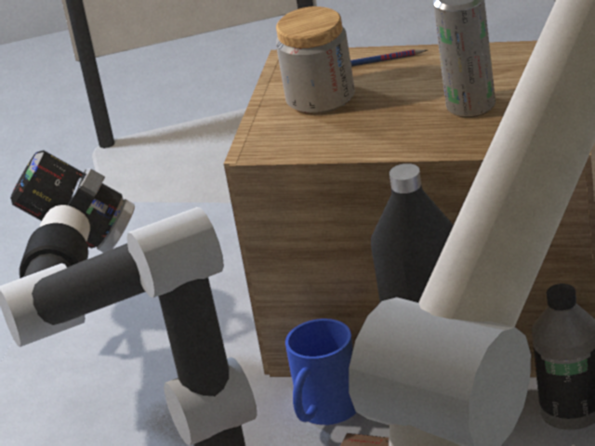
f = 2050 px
distance camera to the can seen at x=465, y=57 ... 7ft.
range to the mug seen at x=321, y=371 ... 7ft.
proximity winner the surface at x=197, y=436 vs the jar seen at x=59, y=189 ... The surface at x=197, y=436.
